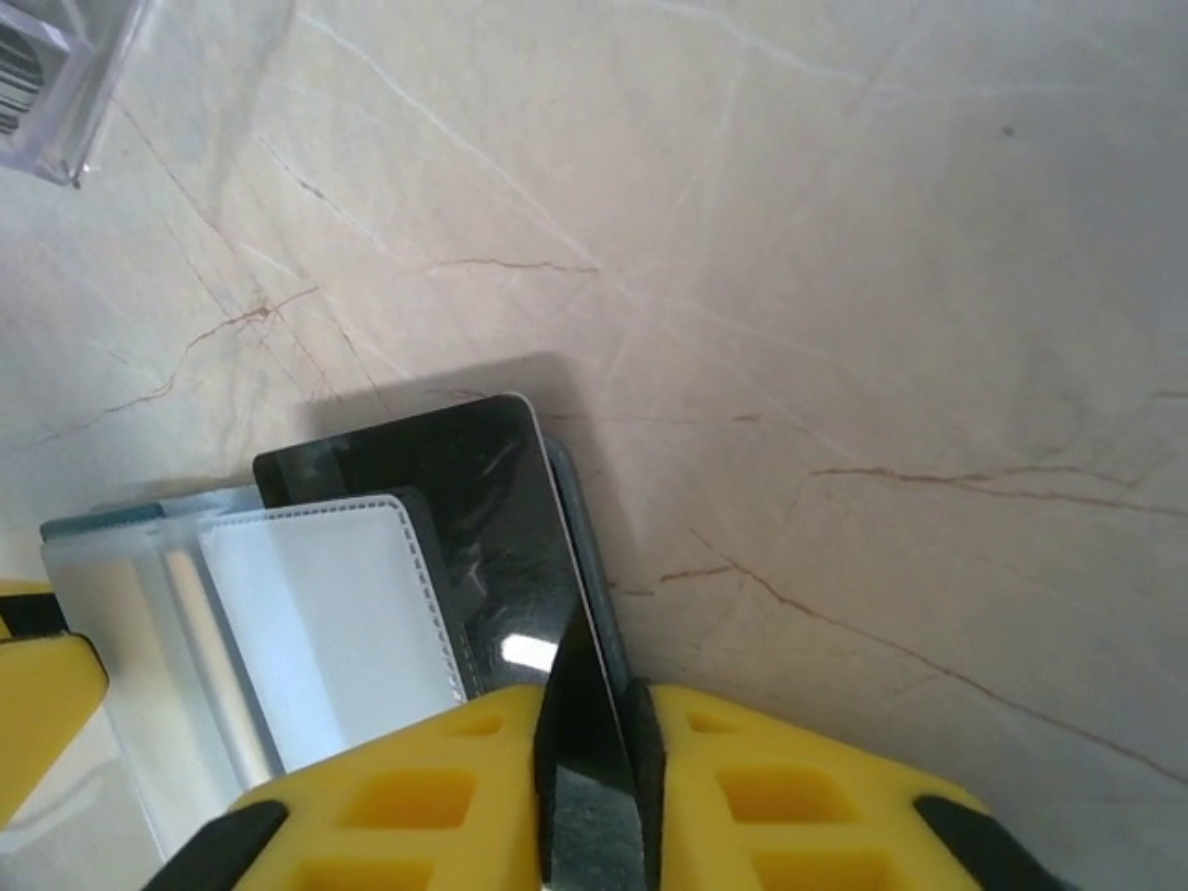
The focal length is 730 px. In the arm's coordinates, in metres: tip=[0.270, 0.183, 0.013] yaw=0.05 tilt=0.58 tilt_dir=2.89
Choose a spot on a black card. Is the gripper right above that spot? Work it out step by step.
Black card: at (464, 539)
Where the gripper would land: (596, 723)
Gap right in the image ≈ -0.018 m
Gap up in the image ≈ 0.023 m
Image right, in the arm's axes = (cos(yaw), sin(yaw)) = (cos(0.05), sin(0.05)) = (0.999, 0.050)
Image up, in the arm's axes = (-sin(yaw), cos(yaw)) = (-0.050, 0.999)
Move = gap right × image right + gap up × image up = -0.018 × (0.999, 0.050) + 0.023 × (-0.050, 0.999) = (-0.019, 0.022) m
Goal = tip + move = (0.270, 0.183) + (-0.019, 0.022) = (0.251, 0.205) m
Distance to move = √((-0.019)² + 0.022²) = 0.029 m
Lined up (within 0.02 m)? 0.029 ≥ 0.02, so no
